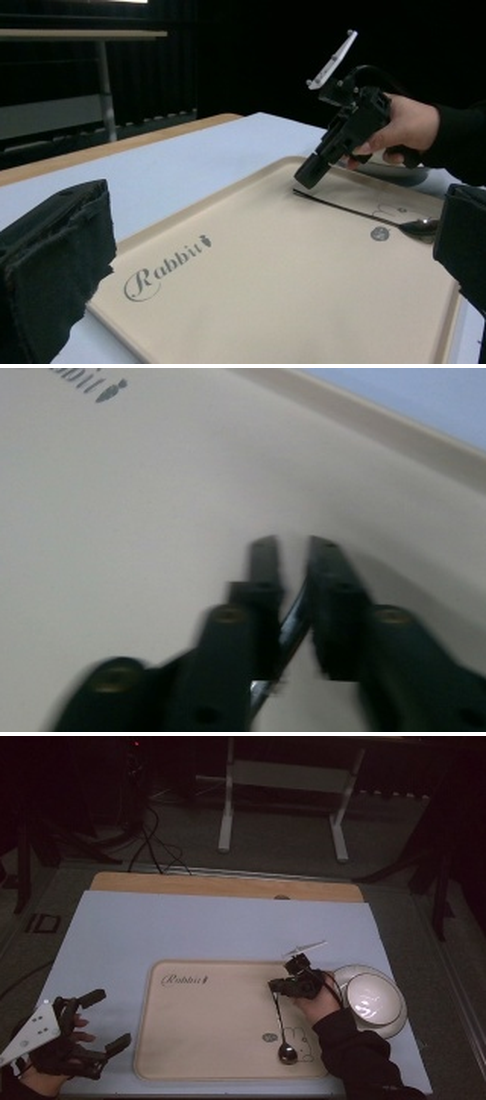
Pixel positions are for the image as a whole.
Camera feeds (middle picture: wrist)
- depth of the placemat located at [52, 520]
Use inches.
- approx. 6.7 in
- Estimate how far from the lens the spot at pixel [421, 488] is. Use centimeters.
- approx. 12.4 cm
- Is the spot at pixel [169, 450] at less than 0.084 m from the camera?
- no
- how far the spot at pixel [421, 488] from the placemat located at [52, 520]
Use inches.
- approx. 6.8 in
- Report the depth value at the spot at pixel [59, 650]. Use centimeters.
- approx. 14.8 cm
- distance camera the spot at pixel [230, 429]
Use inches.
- approx. 6.2 in
